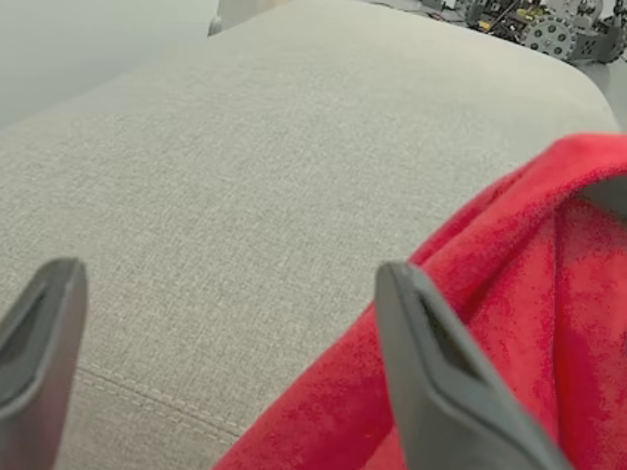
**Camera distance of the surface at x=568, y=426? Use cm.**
13.4 centimetres

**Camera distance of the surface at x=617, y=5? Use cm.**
281.1 centimetres

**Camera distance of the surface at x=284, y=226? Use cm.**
43.0 centimetres

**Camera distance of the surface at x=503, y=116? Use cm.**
73.1 centimetres

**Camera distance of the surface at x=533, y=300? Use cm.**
13.9 centimetres

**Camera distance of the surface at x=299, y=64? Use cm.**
72.6 centimetres

